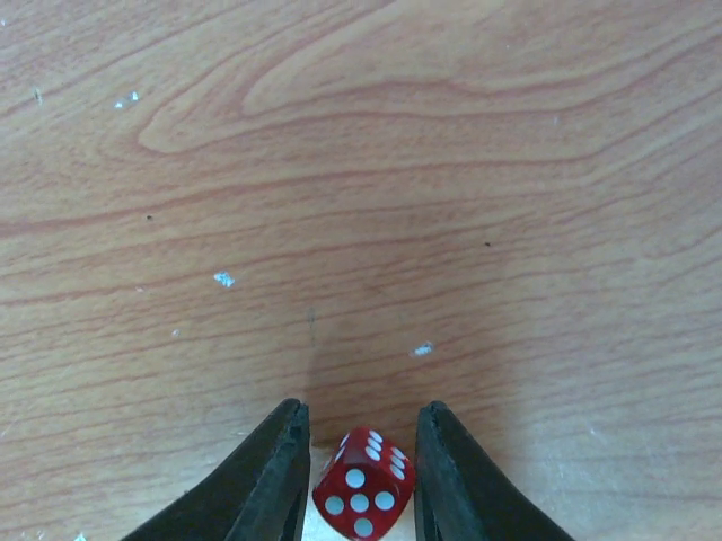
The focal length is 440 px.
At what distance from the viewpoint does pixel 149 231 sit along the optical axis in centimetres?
10.2

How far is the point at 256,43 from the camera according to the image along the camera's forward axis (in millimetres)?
98

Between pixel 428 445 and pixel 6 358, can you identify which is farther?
pixel 6 358

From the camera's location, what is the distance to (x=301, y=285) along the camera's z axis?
0.323 feet

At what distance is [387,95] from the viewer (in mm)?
95

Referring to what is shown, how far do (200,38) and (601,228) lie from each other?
0.097 meters

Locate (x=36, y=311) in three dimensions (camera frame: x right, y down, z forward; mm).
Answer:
(-79, 11, 106)

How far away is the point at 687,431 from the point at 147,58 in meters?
0.143

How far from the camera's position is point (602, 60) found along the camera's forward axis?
90mm

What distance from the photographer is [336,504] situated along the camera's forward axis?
3.26 inches

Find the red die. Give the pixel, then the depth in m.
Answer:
(363, 487), 0.082 m

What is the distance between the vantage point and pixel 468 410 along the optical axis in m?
0.095

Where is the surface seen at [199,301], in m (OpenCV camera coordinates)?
(-0.037, 0.008, 0.101)

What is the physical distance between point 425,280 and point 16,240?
0.099m

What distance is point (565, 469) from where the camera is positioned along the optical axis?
9.3 cm
